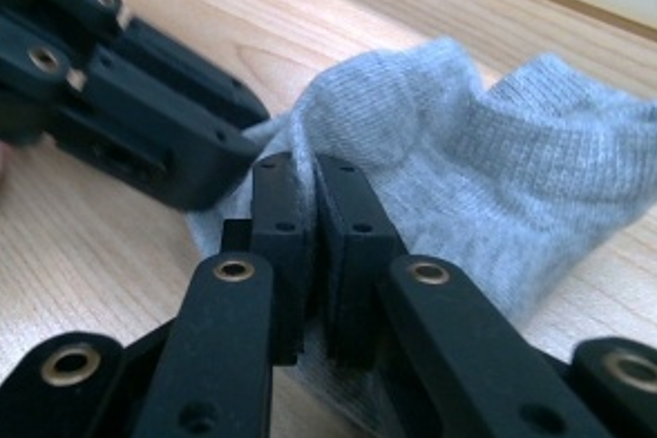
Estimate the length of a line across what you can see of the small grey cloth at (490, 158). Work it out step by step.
Actual span: about 5.9 cm
Endpoints: (321, 75), (624, 224)
Apparent span = sqrt((624 - 321)^2 + (224 - 75)^2) = 338 px
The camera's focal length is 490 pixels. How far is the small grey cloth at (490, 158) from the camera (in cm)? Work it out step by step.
Distance from the camera = focal length * actual span / apparent span = 490 * 5.9 / 338 = 8.6 cm
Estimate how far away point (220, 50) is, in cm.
16.8
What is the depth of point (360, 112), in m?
0.087
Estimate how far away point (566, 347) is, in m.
0.099
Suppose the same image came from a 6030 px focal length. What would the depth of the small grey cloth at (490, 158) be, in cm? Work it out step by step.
Distance from the camera = focal length * actual span / apparent span = 6030 * 5.9 / 338 = 105.3 cm
